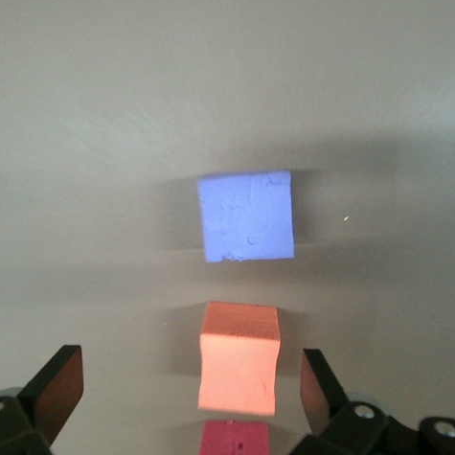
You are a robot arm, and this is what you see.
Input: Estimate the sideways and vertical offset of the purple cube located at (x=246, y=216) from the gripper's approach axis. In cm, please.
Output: Go 3.1 cm right and 6.3 cm up.
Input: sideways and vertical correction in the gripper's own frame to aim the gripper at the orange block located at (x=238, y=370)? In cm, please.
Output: Move 2.7 cm right and 5.2 cm down.
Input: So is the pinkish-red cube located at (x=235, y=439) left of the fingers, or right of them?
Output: I'm going with right.
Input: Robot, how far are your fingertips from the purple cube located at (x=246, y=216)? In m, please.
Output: Close to 0.113 m.
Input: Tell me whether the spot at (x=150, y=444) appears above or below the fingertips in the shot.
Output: In the shot, the spot at (x=150, y=444) is below the fingertips.
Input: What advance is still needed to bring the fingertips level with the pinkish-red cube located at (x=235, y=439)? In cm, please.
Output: Roughly 15.5 cm ahead of the tips.
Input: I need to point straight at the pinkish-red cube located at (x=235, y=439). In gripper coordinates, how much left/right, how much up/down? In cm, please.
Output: Go 2.8 cm right and 14.1 cm down.
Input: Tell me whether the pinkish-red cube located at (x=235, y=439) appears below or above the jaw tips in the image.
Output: In the image, the pinkish-red cube located at (x=235, y=439) is below the jaw tips.
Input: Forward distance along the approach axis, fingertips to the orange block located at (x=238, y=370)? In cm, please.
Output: Close to 10.6 cm.
